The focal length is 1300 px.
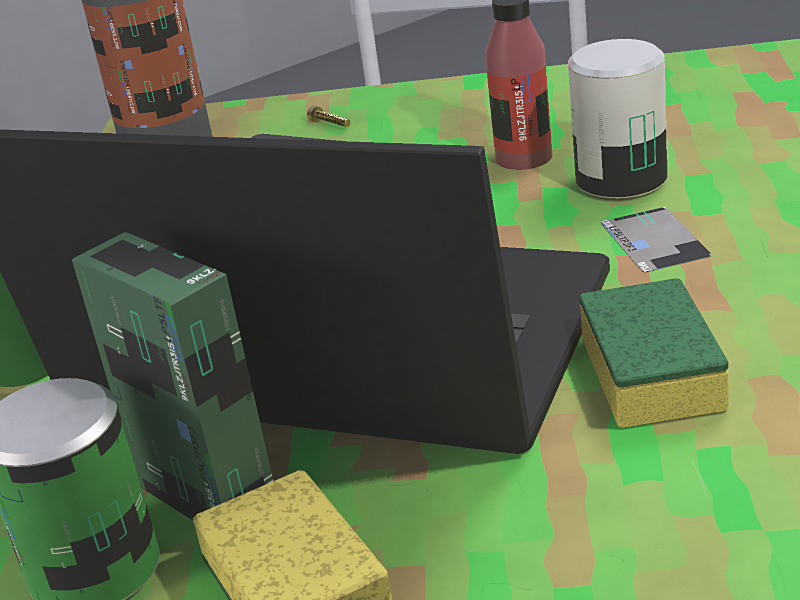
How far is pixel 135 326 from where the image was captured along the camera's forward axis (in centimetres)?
69.3

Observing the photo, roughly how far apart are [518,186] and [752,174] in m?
0.188

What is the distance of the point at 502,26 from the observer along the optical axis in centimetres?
105.4

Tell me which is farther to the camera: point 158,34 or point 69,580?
point 158,34

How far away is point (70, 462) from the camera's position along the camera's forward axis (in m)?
0.652

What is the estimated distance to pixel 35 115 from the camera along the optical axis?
11.683 ft

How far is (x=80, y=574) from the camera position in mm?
684

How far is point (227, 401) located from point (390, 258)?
117mm

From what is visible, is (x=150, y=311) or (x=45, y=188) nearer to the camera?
(x=150, y=311)

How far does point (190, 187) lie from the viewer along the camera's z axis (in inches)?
28.29

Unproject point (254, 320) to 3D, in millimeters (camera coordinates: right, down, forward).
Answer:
(-87, 12, 772)

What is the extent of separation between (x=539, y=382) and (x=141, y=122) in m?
0.539

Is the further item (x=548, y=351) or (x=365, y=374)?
(x=548, y=351)

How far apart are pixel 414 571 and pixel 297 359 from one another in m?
0.155

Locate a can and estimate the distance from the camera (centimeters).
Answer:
(73,493), 66.0 centimeters

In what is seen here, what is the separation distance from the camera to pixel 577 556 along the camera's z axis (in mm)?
692

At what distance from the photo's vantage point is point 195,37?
375.6 centimetres

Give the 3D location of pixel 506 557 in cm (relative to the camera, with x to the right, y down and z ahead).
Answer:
(5.7, 13.9, 69.9)
